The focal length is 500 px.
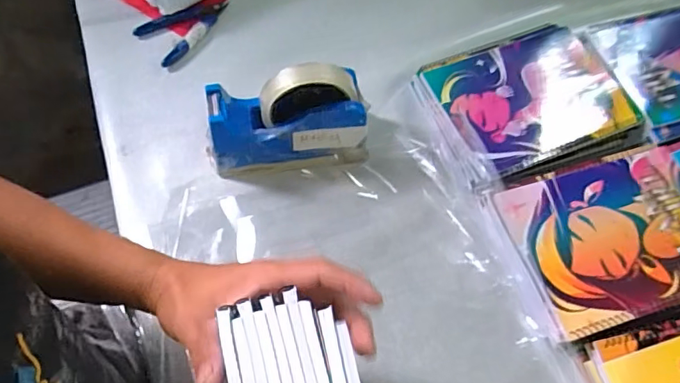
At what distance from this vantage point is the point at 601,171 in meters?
0.508

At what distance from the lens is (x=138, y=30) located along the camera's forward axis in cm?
60.2

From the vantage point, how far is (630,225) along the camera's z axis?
47.9 centimetres

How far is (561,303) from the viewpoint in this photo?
0.444 m

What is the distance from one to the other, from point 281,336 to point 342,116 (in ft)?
0.867

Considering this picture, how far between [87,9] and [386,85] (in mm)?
382

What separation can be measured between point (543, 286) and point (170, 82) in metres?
0.453

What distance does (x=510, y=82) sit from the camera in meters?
0.554

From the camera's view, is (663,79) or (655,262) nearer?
(655,262)

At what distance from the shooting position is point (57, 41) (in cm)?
105.1

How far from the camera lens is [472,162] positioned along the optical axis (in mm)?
518

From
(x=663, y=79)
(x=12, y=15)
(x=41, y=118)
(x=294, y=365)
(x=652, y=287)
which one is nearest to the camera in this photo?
(x=294, y=365)

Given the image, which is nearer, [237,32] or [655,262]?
[655,262]

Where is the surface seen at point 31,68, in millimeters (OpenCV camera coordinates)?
(-650, -258, 1058)

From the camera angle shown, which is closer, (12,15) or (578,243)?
(578,243)

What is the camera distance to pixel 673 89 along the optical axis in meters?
0.560

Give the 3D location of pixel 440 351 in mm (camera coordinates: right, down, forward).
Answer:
(91, 145, 454)

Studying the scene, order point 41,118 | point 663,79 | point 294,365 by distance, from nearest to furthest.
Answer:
point 294,365 → point 663,79 → point 41,118

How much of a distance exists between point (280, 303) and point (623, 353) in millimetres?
326

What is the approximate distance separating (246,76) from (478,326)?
37.7 cm

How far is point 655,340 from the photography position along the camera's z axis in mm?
432

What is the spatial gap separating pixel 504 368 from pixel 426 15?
42.1 cm

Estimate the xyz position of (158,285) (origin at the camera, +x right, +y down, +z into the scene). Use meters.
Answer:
(-0.116, 0.060, 0.320)
